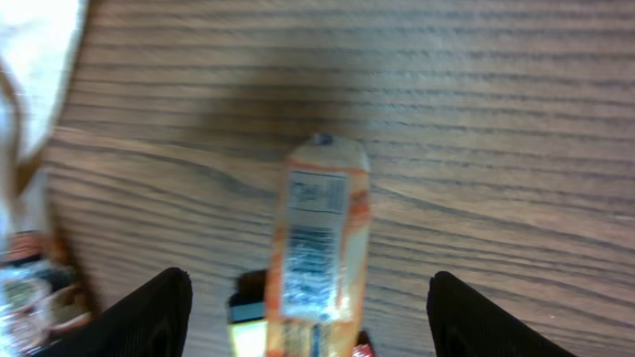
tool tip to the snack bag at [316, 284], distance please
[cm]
approx. 1.0 cm

